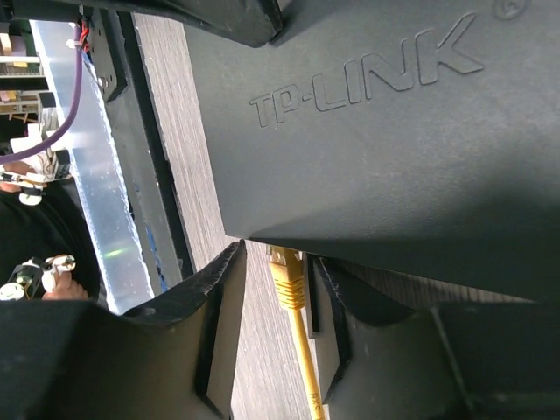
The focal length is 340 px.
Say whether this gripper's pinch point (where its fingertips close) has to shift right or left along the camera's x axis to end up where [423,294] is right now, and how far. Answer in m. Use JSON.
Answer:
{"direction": "right", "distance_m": 0.050}

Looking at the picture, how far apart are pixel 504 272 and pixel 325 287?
4.4 cm

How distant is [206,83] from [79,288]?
2.896 ft

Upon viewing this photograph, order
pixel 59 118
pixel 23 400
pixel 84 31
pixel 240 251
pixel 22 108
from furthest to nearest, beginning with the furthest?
pixel 22 108
pixel 59 118
pixel 84 31
pixel 240 251
pixel 23 400

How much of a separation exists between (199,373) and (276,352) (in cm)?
14.7

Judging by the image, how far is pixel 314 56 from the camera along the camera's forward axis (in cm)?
9.3

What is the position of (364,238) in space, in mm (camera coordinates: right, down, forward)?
(23, 8, 95)

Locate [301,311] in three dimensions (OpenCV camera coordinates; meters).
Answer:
(0.010, 0.048, 0.162)

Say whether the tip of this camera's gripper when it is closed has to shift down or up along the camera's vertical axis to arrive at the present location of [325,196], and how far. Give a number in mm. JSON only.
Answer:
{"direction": "up", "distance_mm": 22}

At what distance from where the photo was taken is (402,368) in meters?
0.042

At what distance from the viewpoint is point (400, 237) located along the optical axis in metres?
0.085

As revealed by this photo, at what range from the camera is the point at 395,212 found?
0.084 m

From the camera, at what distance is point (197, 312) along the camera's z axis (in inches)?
2.89

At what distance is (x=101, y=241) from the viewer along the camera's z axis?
62.4 cm

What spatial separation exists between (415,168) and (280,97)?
0.051 metres

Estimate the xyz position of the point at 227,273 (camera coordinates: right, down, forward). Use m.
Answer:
(-0.017, 0.020, 0.106)

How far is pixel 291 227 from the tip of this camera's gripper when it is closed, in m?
0.033

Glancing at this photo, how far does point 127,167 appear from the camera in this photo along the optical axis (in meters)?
0.361

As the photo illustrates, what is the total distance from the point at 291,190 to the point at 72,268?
89.1 centimetres

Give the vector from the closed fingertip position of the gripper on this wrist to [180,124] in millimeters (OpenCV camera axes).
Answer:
(-66, -76, 86)

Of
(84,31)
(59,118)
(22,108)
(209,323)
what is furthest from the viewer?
(22,108)

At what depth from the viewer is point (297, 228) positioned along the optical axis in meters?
0.117

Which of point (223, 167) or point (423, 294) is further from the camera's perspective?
point (223, 167)

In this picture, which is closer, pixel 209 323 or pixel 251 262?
pixel 209 323

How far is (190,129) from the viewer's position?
224 mm

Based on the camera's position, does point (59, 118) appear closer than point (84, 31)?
No

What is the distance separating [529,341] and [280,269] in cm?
11.6
